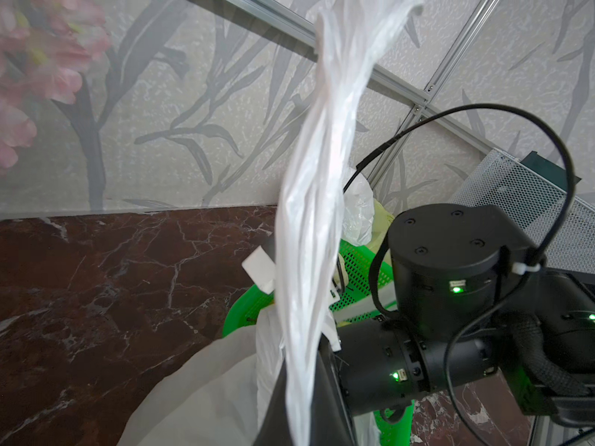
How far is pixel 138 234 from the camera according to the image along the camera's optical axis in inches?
18.37

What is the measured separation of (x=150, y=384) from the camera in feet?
1.055

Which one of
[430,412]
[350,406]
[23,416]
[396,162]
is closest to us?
[350,406]

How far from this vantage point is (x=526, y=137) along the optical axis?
2.067 ft

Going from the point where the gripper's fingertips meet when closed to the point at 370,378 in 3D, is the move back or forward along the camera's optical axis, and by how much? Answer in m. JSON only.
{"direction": "forward", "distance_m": 0.071}

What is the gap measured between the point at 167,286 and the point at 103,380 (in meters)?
0.139

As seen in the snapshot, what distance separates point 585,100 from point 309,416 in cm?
87.1

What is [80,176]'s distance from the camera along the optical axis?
438 millimetres

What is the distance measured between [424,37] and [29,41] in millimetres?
787

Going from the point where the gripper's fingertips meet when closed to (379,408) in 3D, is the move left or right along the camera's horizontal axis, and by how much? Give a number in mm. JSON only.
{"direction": "right", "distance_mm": 54}

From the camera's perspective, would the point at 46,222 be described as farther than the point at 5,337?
Yes

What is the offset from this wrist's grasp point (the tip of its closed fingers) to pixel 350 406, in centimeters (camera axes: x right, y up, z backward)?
(3.3, -6.6, -7.2)

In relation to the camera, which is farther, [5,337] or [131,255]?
[131,255]

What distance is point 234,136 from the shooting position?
0.548 meters

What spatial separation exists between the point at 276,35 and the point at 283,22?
0.048 meters

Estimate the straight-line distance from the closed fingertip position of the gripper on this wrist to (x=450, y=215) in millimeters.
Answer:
123

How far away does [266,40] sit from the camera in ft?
1.488

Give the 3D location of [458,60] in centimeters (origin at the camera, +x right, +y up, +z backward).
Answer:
(47.7, 45.0, -72.6)

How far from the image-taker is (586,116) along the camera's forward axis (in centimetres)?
55.3

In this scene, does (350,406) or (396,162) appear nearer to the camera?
(350,406)

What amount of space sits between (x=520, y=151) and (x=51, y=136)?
991 mm

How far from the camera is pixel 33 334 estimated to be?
0.311m

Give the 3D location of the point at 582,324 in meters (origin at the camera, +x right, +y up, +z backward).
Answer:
(0.172, -0.057, -0.146)

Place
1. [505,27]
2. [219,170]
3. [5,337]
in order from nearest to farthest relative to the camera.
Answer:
[5,337] < [219,170] < [505,27]

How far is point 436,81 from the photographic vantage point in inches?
29.72

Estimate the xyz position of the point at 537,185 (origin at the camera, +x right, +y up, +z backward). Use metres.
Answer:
(0.555, 0.081, -0.563)

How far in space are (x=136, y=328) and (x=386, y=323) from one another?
0.348 m
